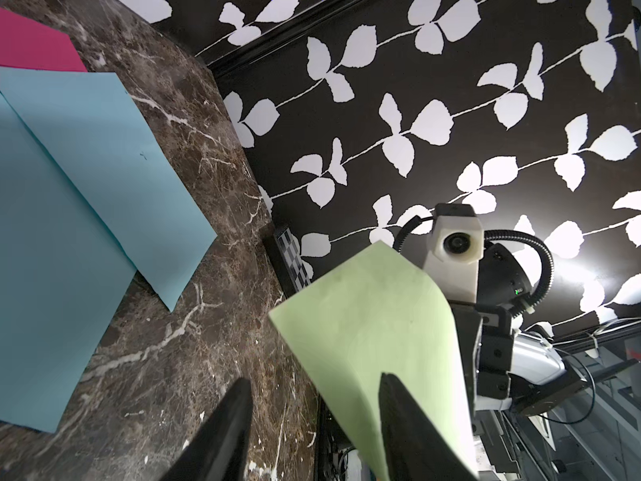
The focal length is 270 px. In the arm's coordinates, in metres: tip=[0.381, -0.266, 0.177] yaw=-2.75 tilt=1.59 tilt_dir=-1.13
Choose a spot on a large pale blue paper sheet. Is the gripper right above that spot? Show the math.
Large pale blue paper sheet: pixel (77, 109)
Where the gripper would land: below the picture
Error right in the picture ≈ -0.164 m
Error up in the picture ≈ 0.194 m
Picture right, in the arm's axes = (cos(yaw), sin(yaw)) = (cos(-2.75), sin(-2.75)) = (-0.924, -0.382)
Picture up, in the arm's axes = (-sin(yaw), cos(yaw)) = (0.382, -0.924)
Move = error right × picture right + error up × picture up = -0.164 × (-0.924, -0.382) + 0.194 × (0.382, -0.924) = (0.226, -0.117) m
New position = tip + move = (0.381, -0.266) + (0.226, -0.117) = (0.607, -0.383) m
Length of the move = √(0.226² + (-0.117)²) = 0.254 m
Lined up (within 0.02 m)? 0.254 ≥ 0.02, so no
